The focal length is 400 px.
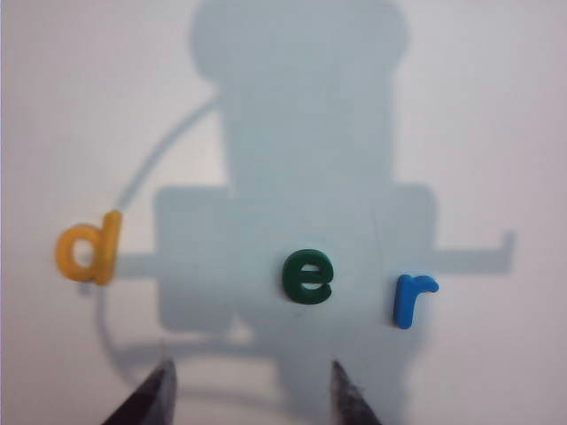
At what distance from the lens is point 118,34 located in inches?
6.22

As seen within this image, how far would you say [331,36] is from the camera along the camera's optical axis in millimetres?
161

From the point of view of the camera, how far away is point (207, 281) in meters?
0.18

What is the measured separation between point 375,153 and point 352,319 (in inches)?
2.94

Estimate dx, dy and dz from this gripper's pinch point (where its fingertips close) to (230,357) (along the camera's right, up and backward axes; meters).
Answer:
(-0.017, -0.029, -0.088)

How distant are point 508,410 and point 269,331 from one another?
4.79 inches

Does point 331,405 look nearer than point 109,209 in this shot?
No

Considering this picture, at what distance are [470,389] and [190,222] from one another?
0.496 feet

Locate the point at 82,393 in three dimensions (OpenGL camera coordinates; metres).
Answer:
(-0.094, -0.083, -0.185)

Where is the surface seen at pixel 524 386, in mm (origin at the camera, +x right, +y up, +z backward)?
(112, -83, -192)

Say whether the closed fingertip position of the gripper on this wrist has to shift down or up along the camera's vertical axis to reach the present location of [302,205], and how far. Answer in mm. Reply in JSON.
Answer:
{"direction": "up", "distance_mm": 39}

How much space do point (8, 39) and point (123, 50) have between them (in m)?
0.04

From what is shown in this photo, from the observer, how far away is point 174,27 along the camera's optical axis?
0.16 meters

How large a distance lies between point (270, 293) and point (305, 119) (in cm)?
7.7

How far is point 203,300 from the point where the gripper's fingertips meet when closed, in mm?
88

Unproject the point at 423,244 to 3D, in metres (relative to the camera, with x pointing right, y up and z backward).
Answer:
(0.059, -0.015, -0.177)

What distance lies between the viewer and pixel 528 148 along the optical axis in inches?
6.75

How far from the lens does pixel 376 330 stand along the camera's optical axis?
0.18 m

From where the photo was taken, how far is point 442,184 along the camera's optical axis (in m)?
0.17

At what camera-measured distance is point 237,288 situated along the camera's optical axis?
0.584ft

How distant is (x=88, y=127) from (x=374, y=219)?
4.90 inches

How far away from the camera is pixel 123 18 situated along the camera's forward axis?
0.516 feet

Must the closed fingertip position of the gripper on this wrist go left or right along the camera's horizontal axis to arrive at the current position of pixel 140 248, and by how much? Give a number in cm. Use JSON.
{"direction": "left", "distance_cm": 5.5}

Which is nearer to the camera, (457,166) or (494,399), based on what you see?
(457,166)
